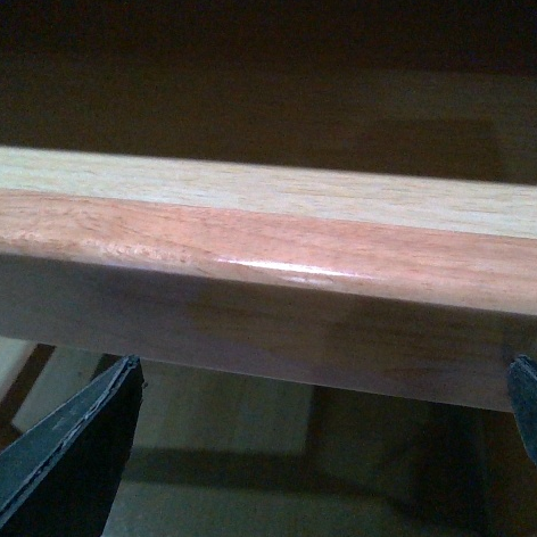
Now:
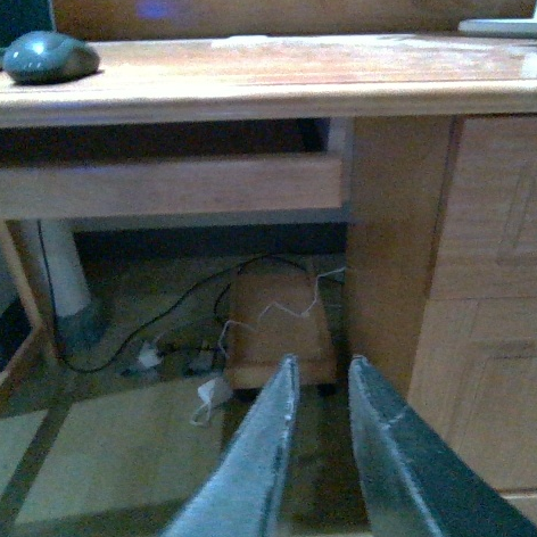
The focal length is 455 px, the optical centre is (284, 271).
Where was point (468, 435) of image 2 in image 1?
out of view
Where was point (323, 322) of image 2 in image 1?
hidden
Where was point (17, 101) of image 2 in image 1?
out of view
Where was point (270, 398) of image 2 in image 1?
on the gripper
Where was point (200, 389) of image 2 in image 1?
hidden
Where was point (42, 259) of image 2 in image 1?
hidden
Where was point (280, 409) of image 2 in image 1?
on the gripper
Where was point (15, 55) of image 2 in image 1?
out of view
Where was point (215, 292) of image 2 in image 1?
hidden
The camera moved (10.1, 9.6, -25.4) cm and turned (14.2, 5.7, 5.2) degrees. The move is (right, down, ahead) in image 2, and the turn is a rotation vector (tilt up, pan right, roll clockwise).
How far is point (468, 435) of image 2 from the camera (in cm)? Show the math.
Same point in image 1: out of view, so can't triangulate
Depth ≈ 62.3 cm
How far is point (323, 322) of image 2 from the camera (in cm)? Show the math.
Same point in image 1: hidden, so can't triangulate
Depth ≈ 104.3 cm
